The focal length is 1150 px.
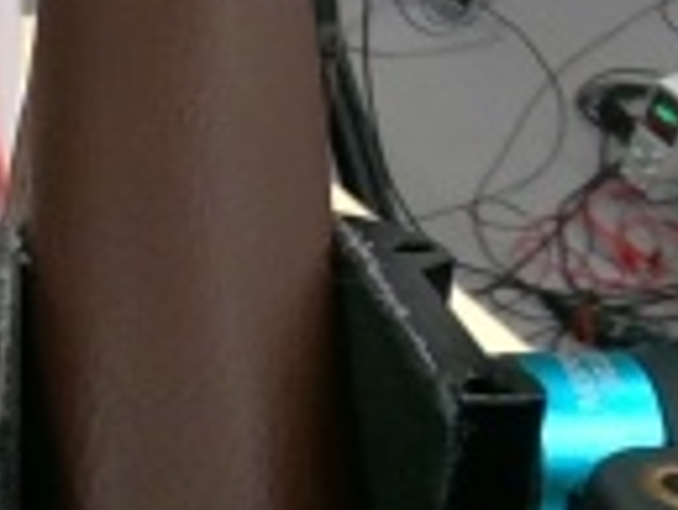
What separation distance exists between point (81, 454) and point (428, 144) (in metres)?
1.76

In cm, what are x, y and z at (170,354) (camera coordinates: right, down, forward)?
(-1.4, 0.9, 9.8)

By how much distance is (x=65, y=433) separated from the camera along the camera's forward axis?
0.10 metres

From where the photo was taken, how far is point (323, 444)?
0.10 m

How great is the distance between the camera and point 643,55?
2159 millimetres

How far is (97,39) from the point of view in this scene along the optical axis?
129 millimetres

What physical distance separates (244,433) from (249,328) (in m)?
0.01

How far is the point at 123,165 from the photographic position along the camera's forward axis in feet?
0.37

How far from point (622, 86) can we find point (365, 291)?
195.1 centimetres

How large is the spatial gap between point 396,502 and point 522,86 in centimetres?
197.0

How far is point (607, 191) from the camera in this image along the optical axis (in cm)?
175.7

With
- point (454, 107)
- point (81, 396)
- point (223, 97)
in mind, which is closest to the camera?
point (81, 396)

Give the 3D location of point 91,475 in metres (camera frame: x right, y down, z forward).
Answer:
(-0.020, 0.018, 0.091)

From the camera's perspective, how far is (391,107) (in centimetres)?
191.2

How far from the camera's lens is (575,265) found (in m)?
1.61

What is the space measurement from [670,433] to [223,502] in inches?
1.39

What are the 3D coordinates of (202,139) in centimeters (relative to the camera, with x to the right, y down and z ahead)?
(-1.4, -1.1, 11.4)

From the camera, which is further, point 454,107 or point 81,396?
point 454,107

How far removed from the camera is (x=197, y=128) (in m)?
0.12

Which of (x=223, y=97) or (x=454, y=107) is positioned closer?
(x=223, y=97)

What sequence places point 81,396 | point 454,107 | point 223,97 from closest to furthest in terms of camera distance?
1. point 81,396
2. point 223,97
3. point 454,107

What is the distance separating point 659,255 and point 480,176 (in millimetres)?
279

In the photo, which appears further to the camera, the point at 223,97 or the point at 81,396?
the point at 223,97
